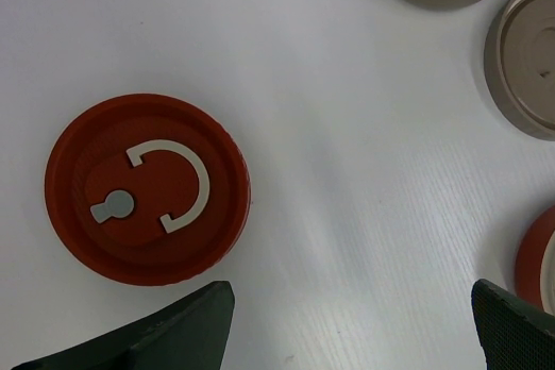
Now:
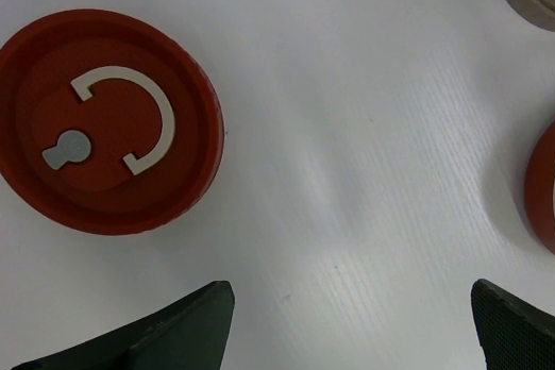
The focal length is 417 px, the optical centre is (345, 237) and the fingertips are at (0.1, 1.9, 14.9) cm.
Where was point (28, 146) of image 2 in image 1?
[79, 201]
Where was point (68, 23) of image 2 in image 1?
[131, 104]
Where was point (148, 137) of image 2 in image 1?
[184, 201]
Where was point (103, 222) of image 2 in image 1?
[133, 273]
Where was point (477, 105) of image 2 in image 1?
[474, 196]
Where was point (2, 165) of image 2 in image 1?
[54, 216]
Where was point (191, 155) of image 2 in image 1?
[220, 219]
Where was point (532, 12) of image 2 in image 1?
[522, 122]
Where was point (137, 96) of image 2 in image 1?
[180, 165]
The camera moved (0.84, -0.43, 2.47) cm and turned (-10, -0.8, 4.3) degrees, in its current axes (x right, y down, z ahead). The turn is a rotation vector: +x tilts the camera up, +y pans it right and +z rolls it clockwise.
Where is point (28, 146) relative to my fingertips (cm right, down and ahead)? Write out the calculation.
In image 1: (79, 201)
Lens distortion: small
With the camera's turn undone = (79, 201) rotated by (10, 0.8, -4.3) degrees = (75, 147)
Parallax in x = 75 - 28 = 47 px
Pixels from centre = 75 - 345 = -270 px
Depth = (focal length * move right - pixels from centre * move ahead) / parallax = (417 * 0.84 - (-270) * 2.47) / 47 = (350.28 - (-666.9)) / 47 = 1017.18 / 47 = 21.6 cm
Right of the camera ~ -16.7 cm
Down from the camera ~ -4.8 cm
From the fingertips = (right, down, depth) - fingertips = (-16.7, -4.8, 21.6) - (0.1, 1.9, 14.9) = (-16.8, -6.7, 6.7) cm
Between the fingers? no
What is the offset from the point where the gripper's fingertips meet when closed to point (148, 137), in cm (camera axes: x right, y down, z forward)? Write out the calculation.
In image 1: (184, 201)
Lens distortion: small
With the camera's turn undone = (184, 201) rotated by (10, 0.8, -4.3) degrees = (181, 139)
Parallax in x = 181 - 148 = 33 px
Pixels from centre = 181 - 345 = -164 px
Depth = (focal length * move right - pixels from centre * move ahead) / parallax = (417 * 0.84 - (-164) * 2.47) / 33 = (350.28 - (-405.08)) / 33 = 755.36 / 33 = 22.9 cm
Right of the camera ~ -11.0 cm
Down from the camera ~ -5.6 cm
From the fingertips = (right, down, depth) - fingertips = (-11.0, -5.6, 22.9) - (0.1, 1.9, 14.9) = (-11.1, -7.5, 8.0) cm
Between the fingers? no
